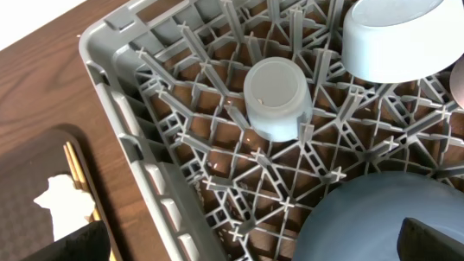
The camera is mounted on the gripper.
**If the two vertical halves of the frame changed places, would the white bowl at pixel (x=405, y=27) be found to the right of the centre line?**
No

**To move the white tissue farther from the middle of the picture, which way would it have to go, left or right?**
Left

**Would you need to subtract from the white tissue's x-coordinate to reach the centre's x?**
No

